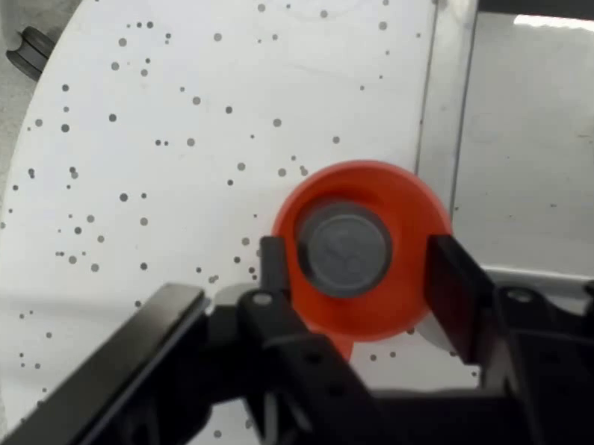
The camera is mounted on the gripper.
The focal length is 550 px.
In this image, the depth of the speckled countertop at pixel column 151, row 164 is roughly 22 cm.
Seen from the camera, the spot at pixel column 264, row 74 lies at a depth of 21 cm.
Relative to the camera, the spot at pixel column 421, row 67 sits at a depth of 21 cm.
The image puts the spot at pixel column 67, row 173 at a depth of 22 cm.
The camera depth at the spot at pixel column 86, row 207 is 22 cm.
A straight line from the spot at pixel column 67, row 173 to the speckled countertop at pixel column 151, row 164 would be 3 cm long.
